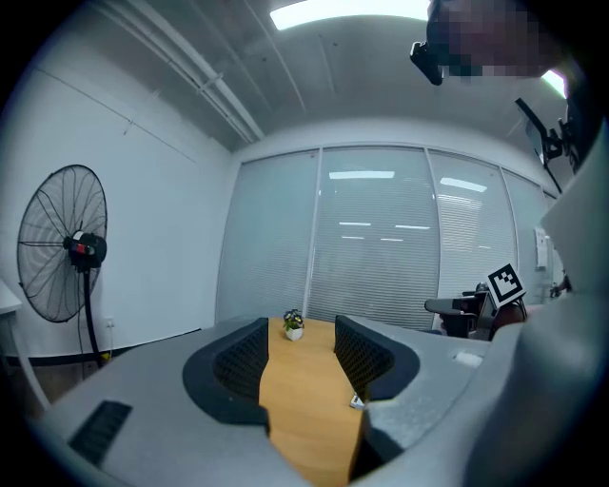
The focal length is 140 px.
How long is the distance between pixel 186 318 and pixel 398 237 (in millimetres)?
2362

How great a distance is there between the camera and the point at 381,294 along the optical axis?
3.449 feet

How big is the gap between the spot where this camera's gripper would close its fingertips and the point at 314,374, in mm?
533

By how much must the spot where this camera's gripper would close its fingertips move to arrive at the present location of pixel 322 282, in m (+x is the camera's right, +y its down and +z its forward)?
(0.147, 0.281, 1.101)

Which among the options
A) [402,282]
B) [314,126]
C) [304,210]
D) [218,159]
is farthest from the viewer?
[218,159]

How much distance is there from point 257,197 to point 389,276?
5.135ft

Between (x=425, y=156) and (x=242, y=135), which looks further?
(x=242, y=135)

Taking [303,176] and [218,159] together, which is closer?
[303,176]

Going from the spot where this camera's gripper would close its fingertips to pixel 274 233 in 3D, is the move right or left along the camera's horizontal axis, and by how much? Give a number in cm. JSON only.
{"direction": "left", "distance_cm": 30.6}

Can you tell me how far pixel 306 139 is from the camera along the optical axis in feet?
4.95

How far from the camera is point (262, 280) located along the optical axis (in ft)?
4.54

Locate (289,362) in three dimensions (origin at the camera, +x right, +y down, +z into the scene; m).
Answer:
(-0.058, 0.479, 0.482)

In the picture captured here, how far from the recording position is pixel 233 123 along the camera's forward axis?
1.42 metres

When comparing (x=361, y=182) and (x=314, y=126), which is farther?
(x=314, y=126)

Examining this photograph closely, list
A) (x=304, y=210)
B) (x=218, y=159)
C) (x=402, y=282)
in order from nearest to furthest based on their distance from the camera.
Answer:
1. (x=402, y=282)
2. (x=304, y=210)
3. (x=218, y=159)

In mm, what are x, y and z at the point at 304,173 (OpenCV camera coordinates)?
(-1, -757, 1447)

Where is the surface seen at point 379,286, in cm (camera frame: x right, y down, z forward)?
(60.8, 34.6, 106.6)

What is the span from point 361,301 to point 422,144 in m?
1.73

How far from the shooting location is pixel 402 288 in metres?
1.01

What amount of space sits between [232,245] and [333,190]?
1.26m

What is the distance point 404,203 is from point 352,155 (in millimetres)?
716

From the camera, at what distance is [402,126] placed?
117.6 cm

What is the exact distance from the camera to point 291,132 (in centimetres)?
160.4

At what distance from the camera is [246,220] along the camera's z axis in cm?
157.0

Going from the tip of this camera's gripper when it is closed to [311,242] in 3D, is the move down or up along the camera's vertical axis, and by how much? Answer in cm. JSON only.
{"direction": "up", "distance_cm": 7.3}

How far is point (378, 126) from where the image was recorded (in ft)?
4.15

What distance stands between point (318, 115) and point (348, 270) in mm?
1980
